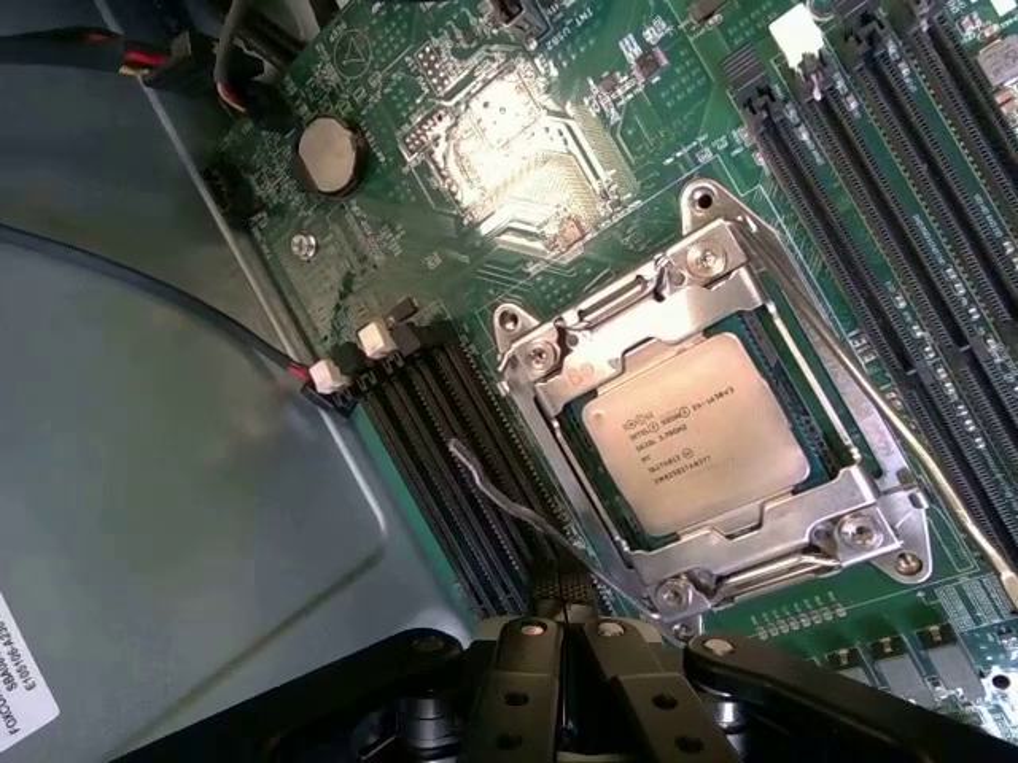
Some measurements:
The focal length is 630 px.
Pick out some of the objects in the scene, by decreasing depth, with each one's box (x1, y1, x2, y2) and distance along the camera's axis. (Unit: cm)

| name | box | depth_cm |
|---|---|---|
| black memory slot | [363, 391, 504, 615] | 17.8 |
| black memory slot | [391, 361, 526, 607] | 17.5 |
| green motherboard | [218, 0, 1018, 742] | 15.2 |
| black cable | [213, 0, 251, 113] | 14.8 |
| silver CPU processor | [493, 180, 932, 636] | 14.2 |
| metal CPU socket | [582, 334, 810, 536] | 14.2 |
| black cable | [0, 27, 124, 72] | 13.9 |
| black memory slot | [730, 52, 1018, 563] | 12.8 |
| black memory slot | [800, 76, 1018, 464] | 12.4 |
| black memory slot | [853, 25, 1018, 347] | 11.9 |
| black memory slot | [903, 22, 1018, 235] | 11.5 |

